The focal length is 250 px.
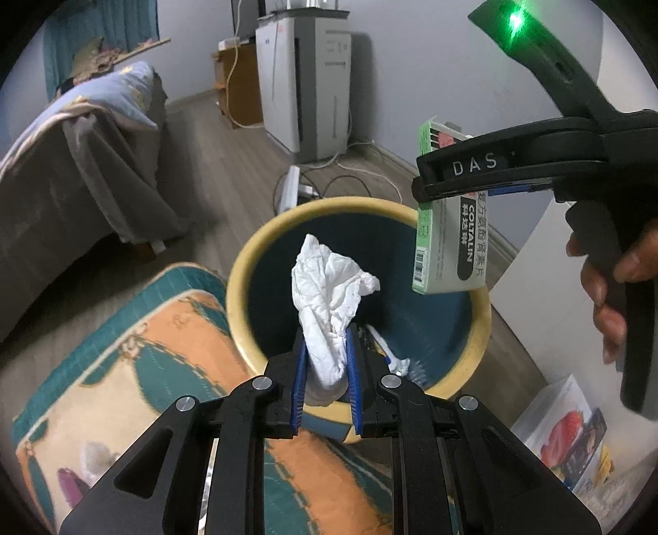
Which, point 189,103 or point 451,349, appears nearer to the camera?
point 451,349

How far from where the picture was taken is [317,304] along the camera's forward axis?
12.3 cm

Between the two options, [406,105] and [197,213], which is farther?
[197,213]

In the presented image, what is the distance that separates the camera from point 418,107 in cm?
60.5

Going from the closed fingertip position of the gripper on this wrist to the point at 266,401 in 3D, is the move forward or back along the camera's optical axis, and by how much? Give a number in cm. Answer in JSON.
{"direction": "back", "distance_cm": 6.0}

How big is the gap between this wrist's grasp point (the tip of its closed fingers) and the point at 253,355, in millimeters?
85

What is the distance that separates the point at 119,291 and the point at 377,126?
995 mm

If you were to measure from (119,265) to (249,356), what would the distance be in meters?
0.712

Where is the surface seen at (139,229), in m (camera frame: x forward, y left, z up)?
(0.499, 0.479, 0.108)

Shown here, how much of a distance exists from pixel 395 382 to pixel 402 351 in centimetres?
35.8

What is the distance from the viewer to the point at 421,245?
0.564ft

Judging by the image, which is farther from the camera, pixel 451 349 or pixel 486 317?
pixel 451 349

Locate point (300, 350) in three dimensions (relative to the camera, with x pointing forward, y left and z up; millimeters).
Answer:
(99, 12, -32)

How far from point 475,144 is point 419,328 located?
31.9cm

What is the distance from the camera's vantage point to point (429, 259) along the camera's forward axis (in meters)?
0.166

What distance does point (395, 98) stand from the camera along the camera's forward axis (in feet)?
2.160

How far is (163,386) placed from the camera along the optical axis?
185 mm

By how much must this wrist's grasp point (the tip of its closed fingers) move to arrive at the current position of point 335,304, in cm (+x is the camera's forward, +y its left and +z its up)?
(-0.1, -0.3, 1.8)

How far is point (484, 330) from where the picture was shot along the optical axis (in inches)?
7.79

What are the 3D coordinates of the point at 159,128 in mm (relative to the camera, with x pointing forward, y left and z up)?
(974, 921, 775)

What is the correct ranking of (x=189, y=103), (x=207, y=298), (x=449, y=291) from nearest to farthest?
1. (x=449, y=291)
2. (x=207, y=298)
3. (x=189, y=103)

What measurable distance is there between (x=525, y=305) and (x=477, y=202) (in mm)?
402

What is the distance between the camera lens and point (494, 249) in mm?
585

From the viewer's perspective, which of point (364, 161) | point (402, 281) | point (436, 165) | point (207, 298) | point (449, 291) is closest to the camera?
point (436, 165)

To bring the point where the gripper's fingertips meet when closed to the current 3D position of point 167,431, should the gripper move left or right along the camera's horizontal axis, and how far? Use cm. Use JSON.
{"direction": "left", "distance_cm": 4.5}

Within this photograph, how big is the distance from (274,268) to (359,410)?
0.236m

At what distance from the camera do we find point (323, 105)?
751 millimetres
